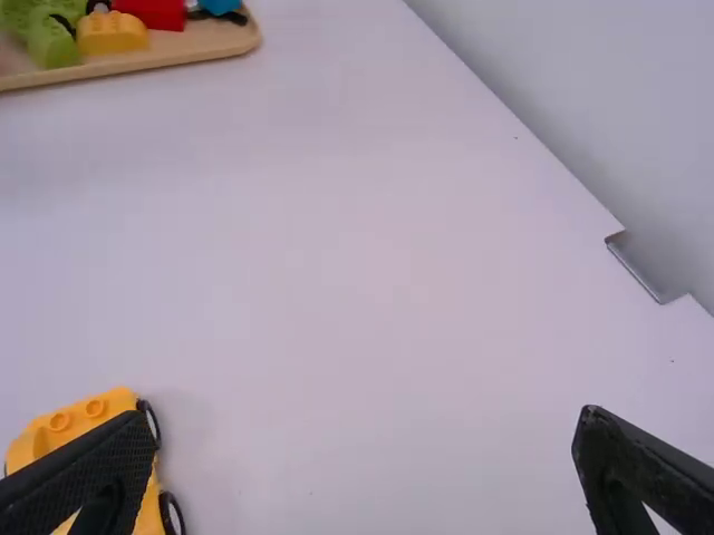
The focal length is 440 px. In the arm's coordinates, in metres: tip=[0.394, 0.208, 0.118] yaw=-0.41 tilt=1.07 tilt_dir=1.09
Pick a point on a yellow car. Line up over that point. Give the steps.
Yellow car: pixel (58, 428)
Going straight down, the gripper lands at: (327, 516)
Offset right in the image ≈ -0.131 m
Offset up in the image ≈ 0.033 m
Image right, in the arm's axes = (cos(yaw), sin(yaw)) = (cos(-0.41), sin(-0.41)) = (0.917, -0.399)
Image up, in the arm's axes = (-sin(yaw), cos(yaw)) = (0.399, 0.917)
Move = offset right · image right + offset up · image up = -0.131 · (0.917, -0.399) + 0.033 · (0.399, 0.917) = (-0.107, 0.083) m
Target = tip + move = (0.394, 0.208) + (-0.107, 0.083) = (0.287, 0.291) m
Length of the move = √((-0.107)² + 0.083²) = 0.135 m
Lined up to begin with (within 0.02 m)? 0.135 ≥ 0.02, so no
